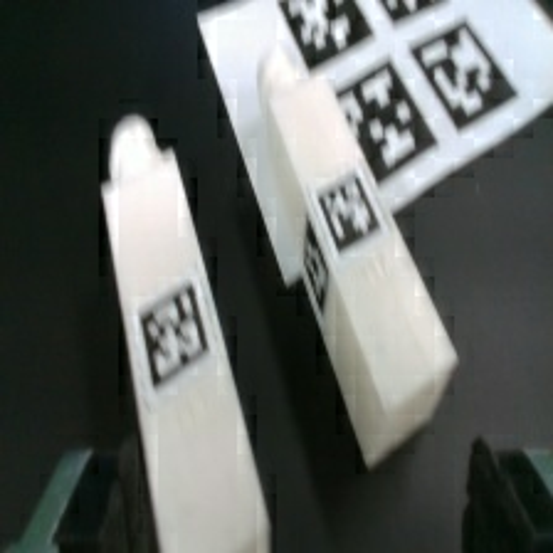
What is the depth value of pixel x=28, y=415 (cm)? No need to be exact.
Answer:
It's about 16 cm away.
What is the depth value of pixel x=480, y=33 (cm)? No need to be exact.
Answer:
It's about 25 cm away.
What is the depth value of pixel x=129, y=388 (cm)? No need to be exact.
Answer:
It's about 17 cm away.
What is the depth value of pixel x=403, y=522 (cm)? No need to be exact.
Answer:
It's about 15 cm away.
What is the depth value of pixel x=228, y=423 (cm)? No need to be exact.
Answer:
It's about 13 cm away.
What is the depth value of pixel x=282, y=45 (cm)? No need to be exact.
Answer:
It's about 25 cm away.
